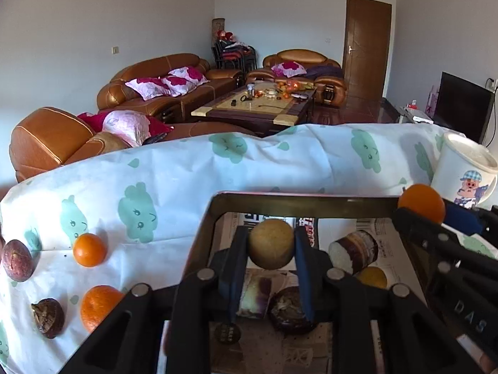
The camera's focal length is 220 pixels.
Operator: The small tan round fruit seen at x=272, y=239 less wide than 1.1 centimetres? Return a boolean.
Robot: False
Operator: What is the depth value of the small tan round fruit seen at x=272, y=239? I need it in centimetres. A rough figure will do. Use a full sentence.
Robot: The small tan round fruit seen at x=272, y=239 appears at a camera distance of 11 centimetres.
